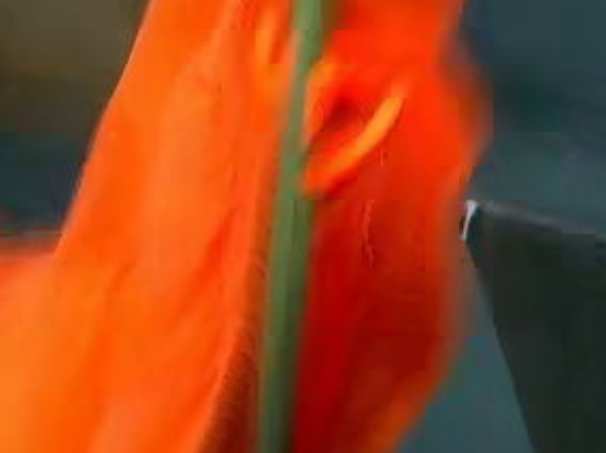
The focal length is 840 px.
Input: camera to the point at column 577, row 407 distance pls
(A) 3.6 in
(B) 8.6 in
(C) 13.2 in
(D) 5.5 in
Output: A
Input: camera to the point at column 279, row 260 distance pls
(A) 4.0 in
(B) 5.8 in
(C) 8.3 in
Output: A
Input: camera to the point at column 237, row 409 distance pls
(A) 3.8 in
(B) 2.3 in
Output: A
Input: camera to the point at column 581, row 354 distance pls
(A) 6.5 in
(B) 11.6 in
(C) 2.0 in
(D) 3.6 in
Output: D
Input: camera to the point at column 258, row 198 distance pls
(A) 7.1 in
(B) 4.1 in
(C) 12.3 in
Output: B
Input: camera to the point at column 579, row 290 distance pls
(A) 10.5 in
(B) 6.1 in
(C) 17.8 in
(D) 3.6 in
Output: D
